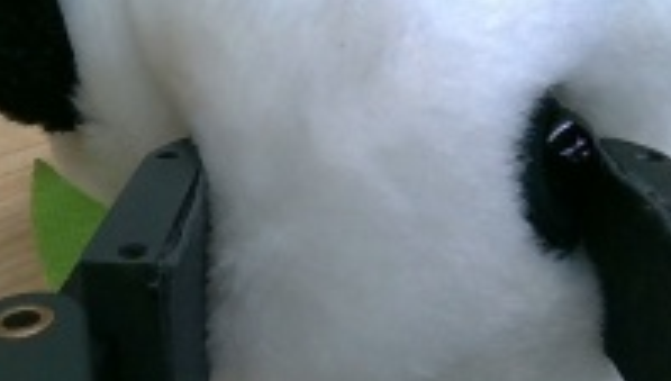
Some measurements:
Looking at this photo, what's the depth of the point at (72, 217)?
4.9 in

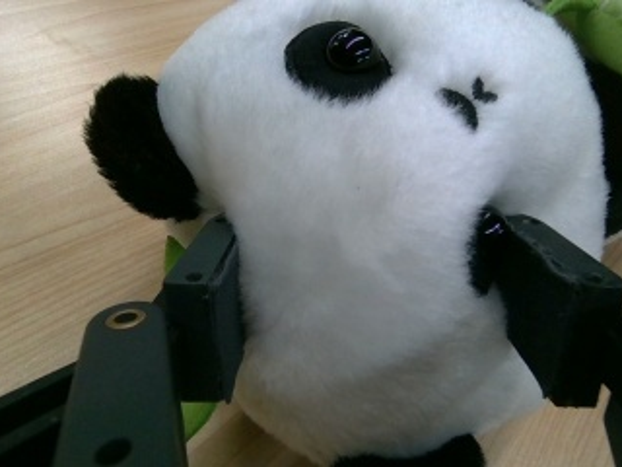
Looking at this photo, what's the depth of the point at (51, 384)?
2.6 in

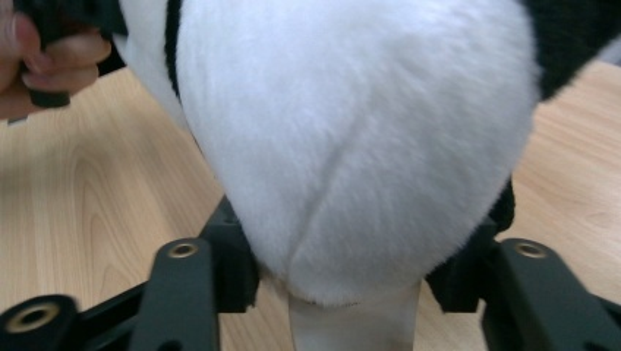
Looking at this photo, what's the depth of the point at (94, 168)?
12.1 in

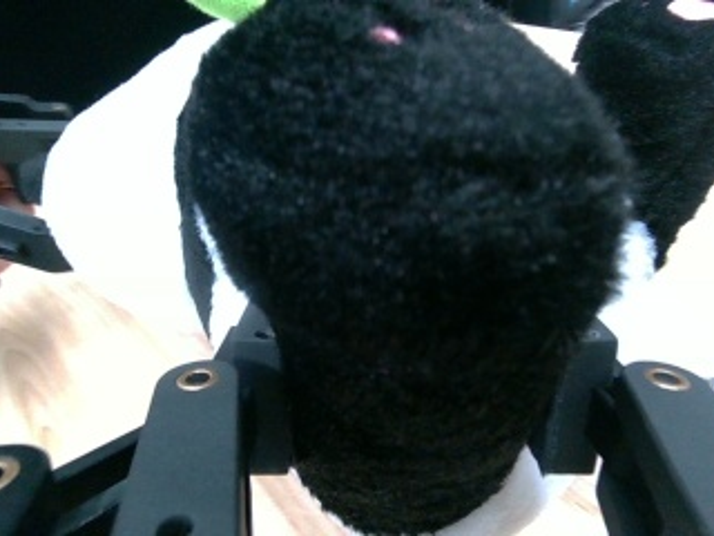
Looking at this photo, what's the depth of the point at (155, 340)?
12.2 in

